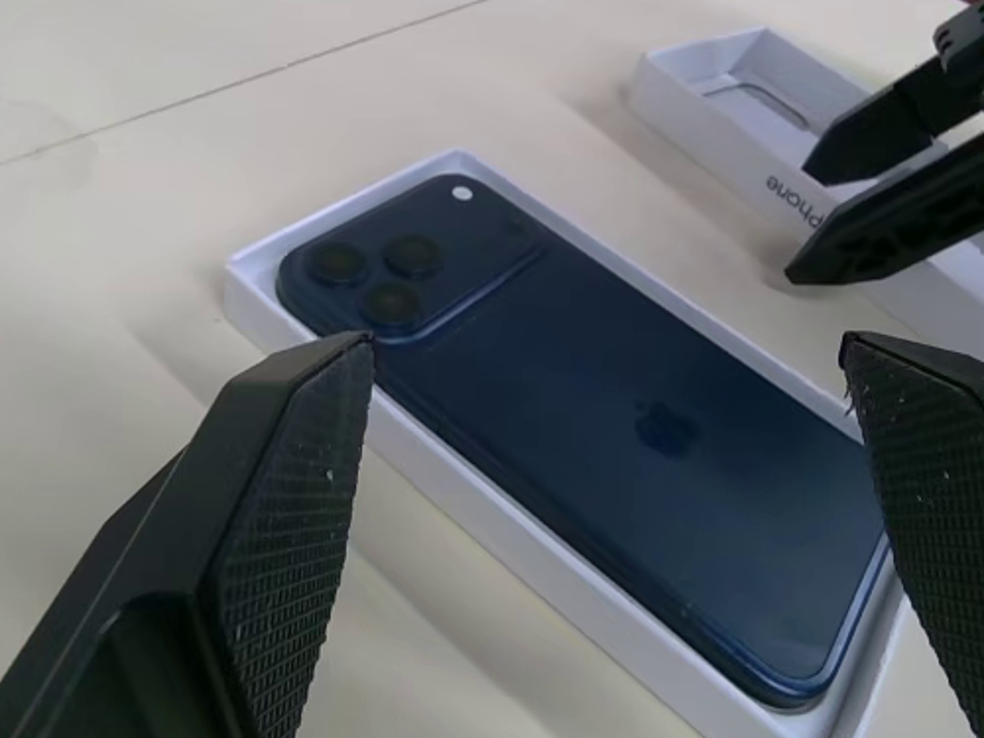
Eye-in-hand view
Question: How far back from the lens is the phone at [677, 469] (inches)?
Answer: 7.2

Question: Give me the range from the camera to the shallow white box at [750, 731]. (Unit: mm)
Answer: 148

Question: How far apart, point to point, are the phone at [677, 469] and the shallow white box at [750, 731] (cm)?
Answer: 5.6

